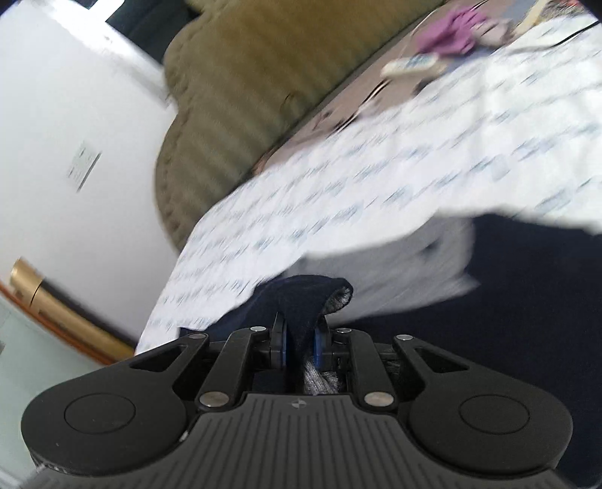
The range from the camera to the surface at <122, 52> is 671 millimetres.
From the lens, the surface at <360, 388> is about 60 millimetres away.
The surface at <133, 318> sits 987 millimetres from the camera.
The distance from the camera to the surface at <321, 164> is 442 millimetres.
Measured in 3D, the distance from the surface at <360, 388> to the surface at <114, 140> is 1065 millimetres.
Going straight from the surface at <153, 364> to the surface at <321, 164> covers 420 millimetres.
